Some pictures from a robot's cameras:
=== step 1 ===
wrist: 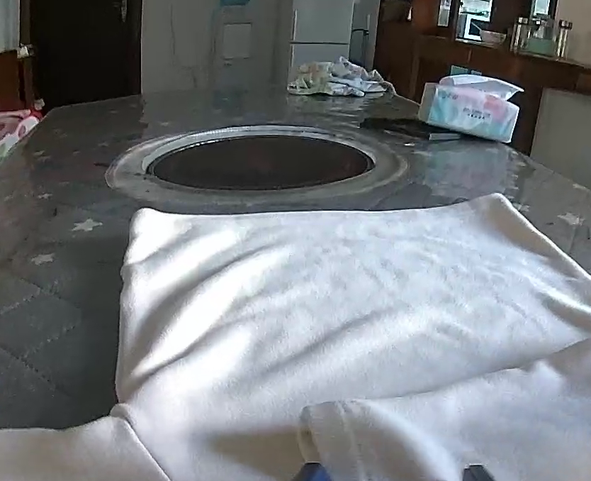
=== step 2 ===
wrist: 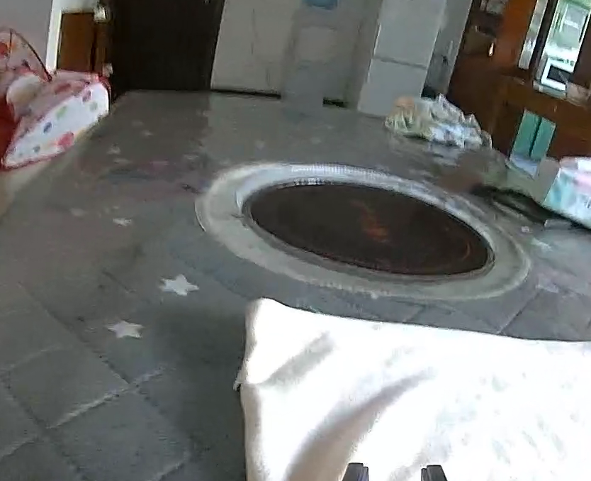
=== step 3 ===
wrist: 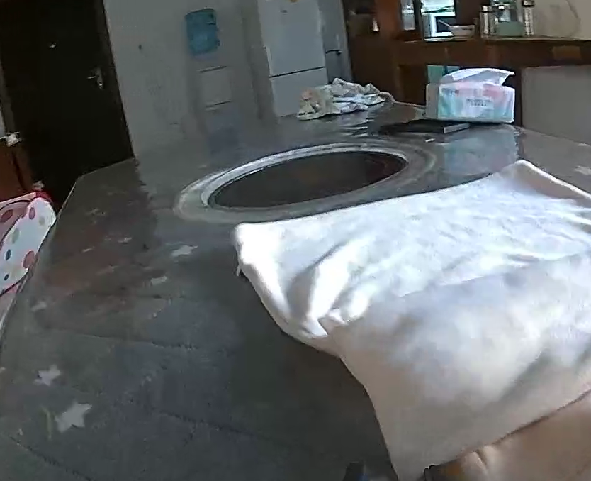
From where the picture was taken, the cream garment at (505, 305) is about twenty-three centimetres away.
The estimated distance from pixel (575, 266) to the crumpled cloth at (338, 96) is ninety-three centimetres.
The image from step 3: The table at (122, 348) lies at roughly thirty-three centimetres from the camera.
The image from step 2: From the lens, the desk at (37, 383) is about twenty-four centimetres away.
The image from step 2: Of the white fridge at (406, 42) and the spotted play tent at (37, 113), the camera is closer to the spotted play tent.
